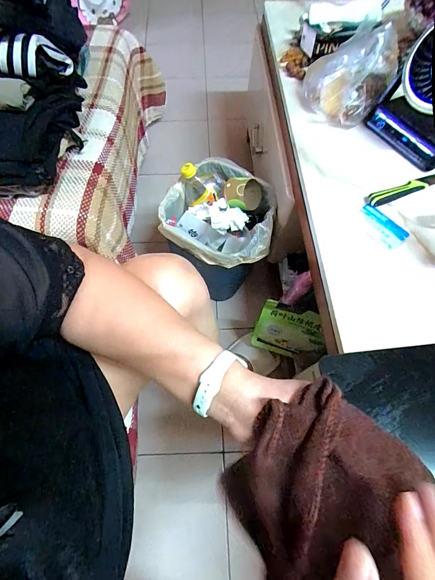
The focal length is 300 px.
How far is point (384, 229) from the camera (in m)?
0.494
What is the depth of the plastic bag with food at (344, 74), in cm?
56.2
